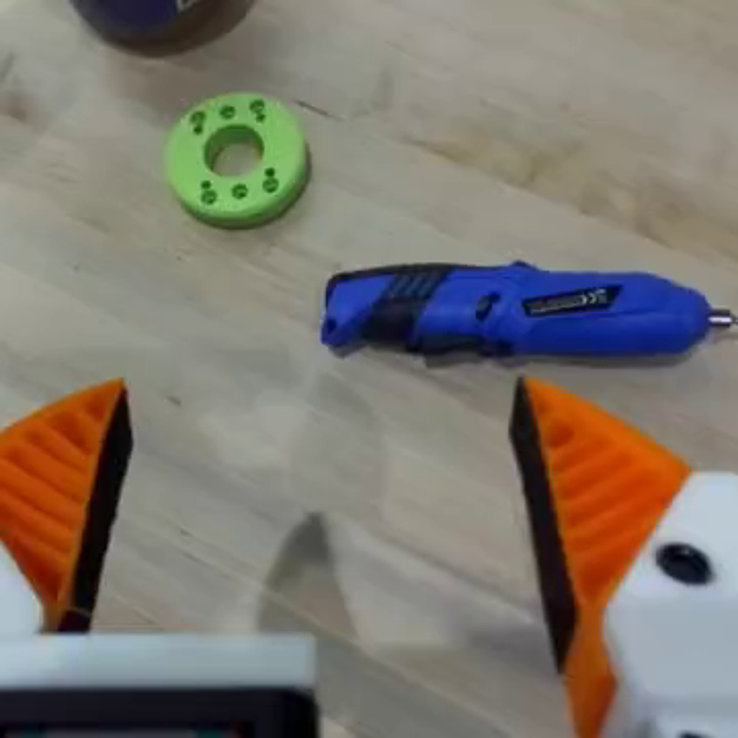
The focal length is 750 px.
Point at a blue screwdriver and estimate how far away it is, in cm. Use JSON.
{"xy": [425, 308], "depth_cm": 40.4}
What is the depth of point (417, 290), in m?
0.408
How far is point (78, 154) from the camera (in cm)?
50.1
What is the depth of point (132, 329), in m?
0.459
